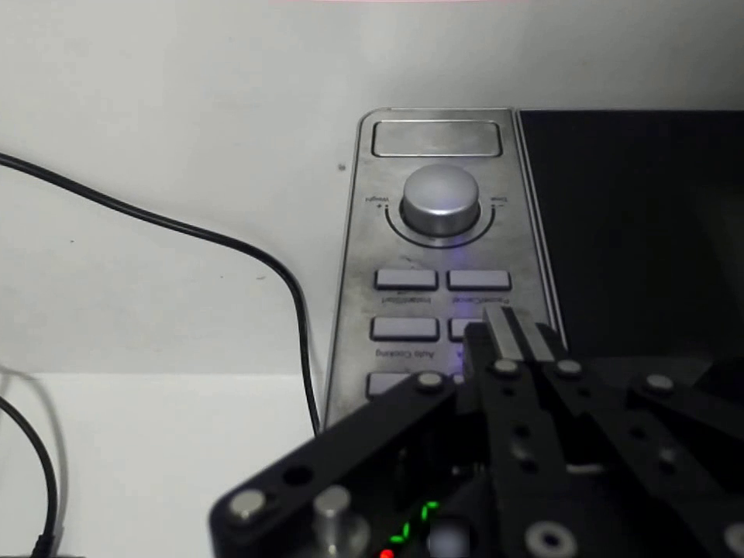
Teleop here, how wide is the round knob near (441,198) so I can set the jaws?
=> 0.031 m
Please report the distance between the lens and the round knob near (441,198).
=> 0.209 m
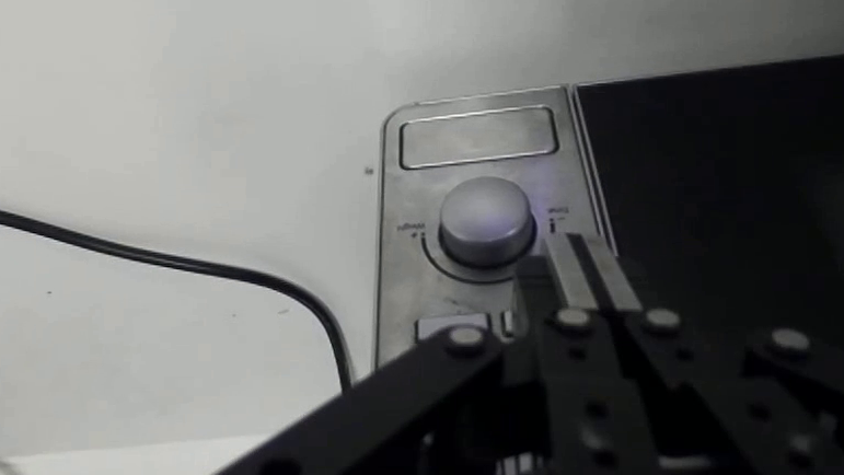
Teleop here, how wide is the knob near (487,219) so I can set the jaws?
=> 0.032 m
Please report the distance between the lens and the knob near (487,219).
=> 0.245 m
